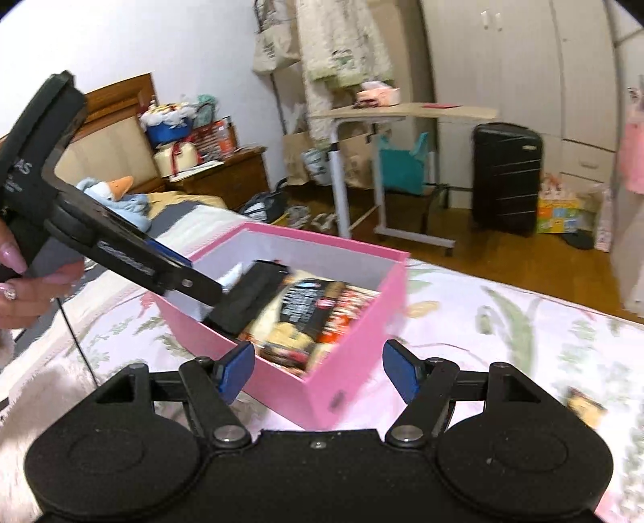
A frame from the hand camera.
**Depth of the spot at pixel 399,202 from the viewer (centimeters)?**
156cm from the camera.

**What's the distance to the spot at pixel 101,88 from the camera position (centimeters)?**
89cm, roughly.

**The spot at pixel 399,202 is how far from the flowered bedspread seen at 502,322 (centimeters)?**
roughly 131cm

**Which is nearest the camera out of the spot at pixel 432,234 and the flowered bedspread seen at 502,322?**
I'd say the flowered bedspread seen at 502,322.

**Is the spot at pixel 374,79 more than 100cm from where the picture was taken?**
yes

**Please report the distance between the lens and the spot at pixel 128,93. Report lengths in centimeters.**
It's about 100cm away.

